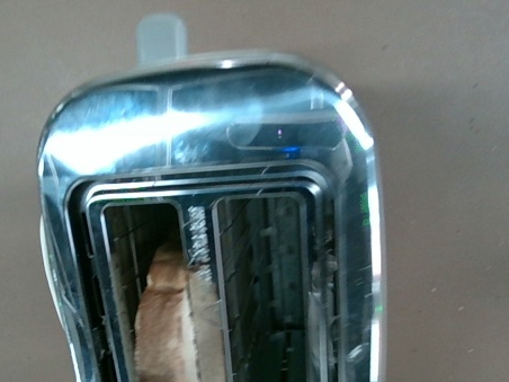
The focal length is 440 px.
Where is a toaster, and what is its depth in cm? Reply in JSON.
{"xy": [234, 158], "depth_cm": 17.3}
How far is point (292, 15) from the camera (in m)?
0.318
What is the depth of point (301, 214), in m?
0.178
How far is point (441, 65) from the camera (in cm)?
30.8
